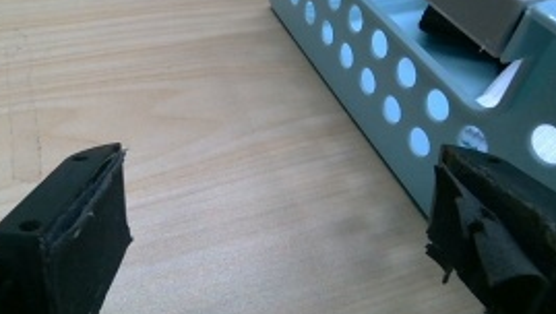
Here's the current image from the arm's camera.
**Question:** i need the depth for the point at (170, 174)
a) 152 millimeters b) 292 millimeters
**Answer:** a)

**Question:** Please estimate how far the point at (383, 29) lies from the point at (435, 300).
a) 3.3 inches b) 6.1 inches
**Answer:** a)

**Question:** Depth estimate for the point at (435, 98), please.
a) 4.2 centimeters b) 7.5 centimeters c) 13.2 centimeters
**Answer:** c)

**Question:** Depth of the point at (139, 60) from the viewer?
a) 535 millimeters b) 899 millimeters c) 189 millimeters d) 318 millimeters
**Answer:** c)

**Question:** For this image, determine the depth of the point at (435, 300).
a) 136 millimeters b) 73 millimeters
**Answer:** a)

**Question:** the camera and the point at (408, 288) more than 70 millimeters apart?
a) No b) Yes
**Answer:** b)

